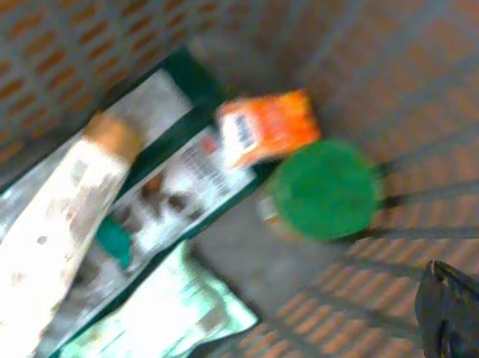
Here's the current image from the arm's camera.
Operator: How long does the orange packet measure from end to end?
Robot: approx. 7.6 centimeters
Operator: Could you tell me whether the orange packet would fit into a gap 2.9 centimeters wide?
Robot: nope
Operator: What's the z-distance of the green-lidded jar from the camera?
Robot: approx. 28.6 centimeters
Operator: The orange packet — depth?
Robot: approx. 34.3 centimeters
